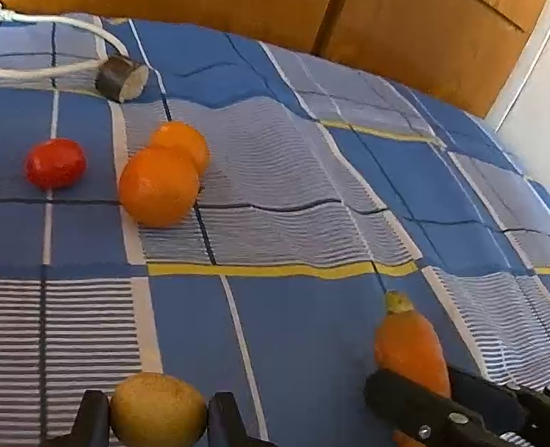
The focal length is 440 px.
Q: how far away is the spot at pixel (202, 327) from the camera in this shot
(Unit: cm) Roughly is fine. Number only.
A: 17
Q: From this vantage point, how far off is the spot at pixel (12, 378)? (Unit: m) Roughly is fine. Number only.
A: 0.12
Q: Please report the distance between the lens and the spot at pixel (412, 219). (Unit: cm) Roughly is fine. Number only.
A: 31
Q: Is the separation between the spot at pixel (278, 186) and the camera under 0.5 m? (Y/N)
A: Y
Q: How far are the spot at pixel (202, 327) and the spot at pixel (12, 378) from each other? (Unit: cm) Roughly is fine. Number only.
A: 8
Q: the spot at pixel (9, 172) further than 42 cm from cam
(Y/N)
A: N
